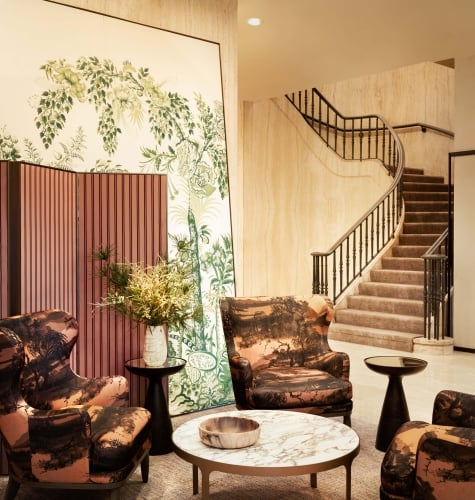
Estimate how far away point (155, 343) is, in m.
4.12
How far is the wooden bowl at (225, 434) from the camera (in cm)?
307.8
